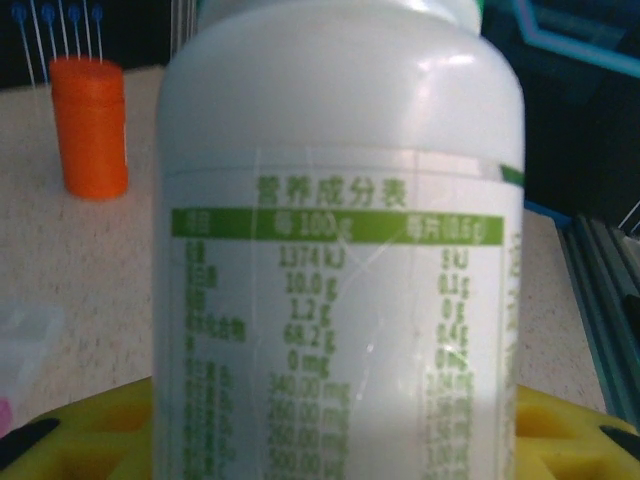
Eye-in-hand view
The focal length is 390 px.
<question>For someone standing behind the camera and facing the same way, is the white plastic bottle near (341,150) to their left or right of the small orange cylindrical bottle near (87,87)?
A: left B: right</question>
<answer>B</answer>
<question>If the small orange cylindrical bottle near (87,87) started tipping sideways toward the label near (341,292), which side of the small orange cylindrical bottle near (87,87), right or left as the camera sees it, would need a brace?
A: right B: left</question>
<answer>A</answer>
